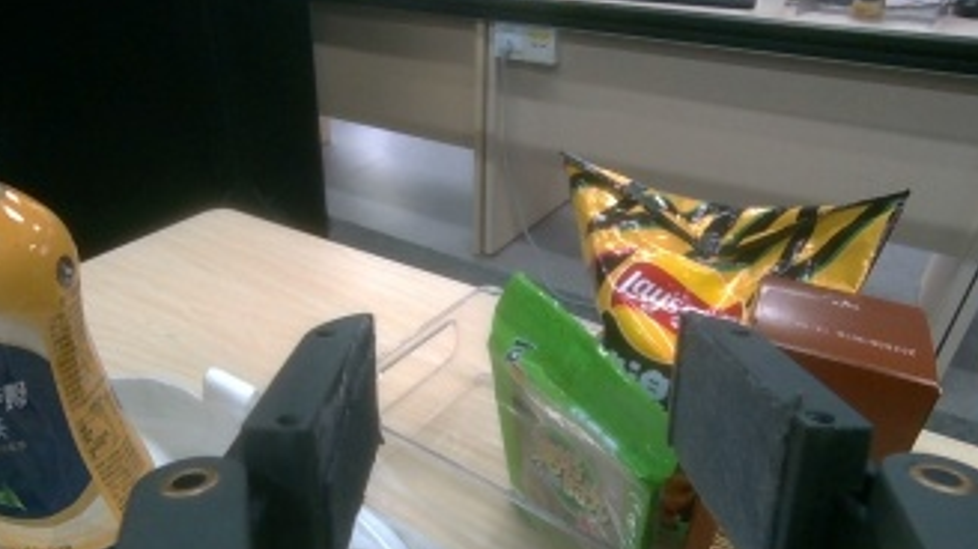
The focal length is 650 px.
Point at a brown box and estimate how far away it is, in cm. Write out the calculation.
Location: (857, 338)
Edge pixels: (805, 284), (926, 416)
Size in the image = √((926 - 805)² + (416 - 284)²) = 179 px
Physical size ≈ 5.5 cm
Distance = focal length · physical size / size in the image = 650 · 5.5 / 179 = 20.0 cm
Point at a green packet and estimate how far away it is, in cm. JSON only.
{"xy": [591, 460], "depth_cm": 26.6}
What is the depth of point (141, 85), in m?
1.365
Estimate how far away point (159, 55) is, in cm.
138.2
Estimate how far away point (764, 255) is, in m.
0.292
